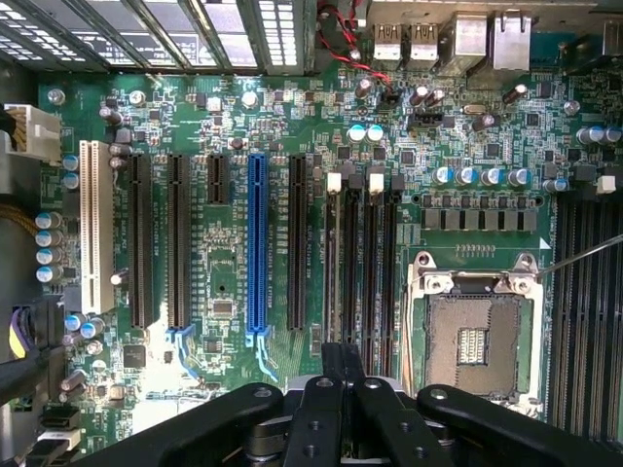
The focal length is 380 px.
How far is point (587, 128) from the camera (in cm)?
19.9
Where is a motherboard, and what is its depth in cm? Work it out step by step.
Pixel: (254, 221)
Edge pixels: (42, 264), (553, 250)
Size in the image = √((553 - 42)² + (264 - 250)²) = 511 px
Actual size ≈ 26.9 cm
Depth = focal length × actual size / size in the image = 380 × 26.9 / 511 = 20.0 cm
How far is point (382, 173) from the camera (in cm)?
18.4
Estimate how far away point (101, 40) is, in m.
0.197
